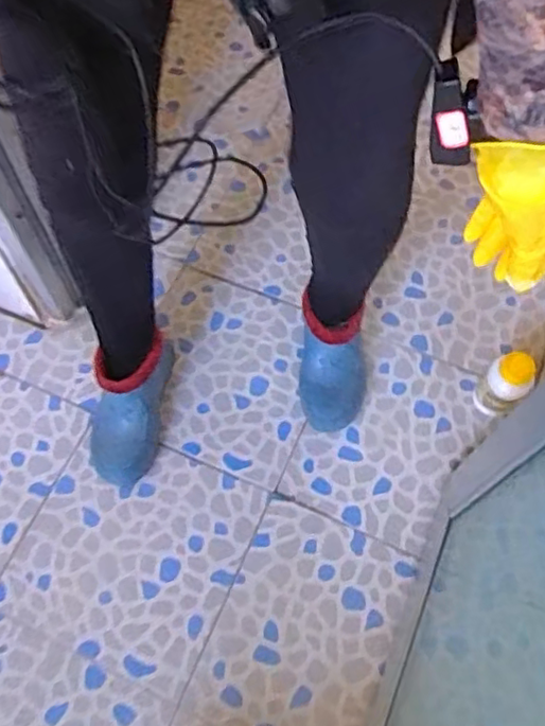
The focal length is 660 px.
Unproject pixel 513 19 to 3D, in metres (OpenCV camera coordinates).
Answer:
(0.132, -0.188, 0.361)

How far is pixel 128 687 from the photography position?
32.91 inches

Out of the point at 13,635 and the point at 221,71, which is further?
the point at 221,71

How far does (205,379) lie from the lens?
99.6 cm

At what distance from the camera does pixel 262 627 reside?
0.862 m

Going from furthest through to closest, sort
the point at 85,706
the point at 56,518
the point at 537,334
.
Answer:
the point at 537,334 > the point at 56,518 > the point at 85,706

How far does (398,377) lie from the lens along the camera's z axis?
1.007m

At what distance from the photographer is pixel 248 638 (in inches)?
33.76

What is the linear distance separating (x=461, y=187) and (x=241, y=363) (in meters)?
0.488

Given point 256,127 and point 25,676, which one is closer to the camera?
point 25,676

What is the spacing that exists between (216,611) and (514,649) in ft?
1.279

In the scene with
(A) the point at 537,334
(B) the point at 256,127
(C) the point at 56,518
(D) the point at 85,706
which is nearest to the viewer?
(D) the point at 85,706

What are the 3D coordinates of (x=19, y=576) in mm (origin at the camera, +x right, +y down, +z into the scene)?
(-342, 288, 888)

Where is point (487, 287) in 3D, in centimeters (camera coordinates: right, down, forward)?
(34.5, -12.1, 106.6)

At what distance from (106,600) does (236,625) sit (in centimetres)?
17.7

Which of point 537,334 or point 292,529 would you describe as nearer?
point 292,529

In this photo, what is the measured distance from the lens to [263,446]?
3.160 ft

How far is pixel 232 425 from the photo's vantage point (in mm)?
976

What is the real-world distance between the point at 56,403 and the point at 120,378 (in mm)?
173

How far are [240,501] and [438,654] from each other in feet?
1.063

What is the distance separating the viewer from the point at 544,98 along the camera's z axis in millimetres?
395

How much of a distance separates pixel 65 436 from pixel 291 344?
0.367m

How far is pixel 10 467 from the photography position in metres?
0.955
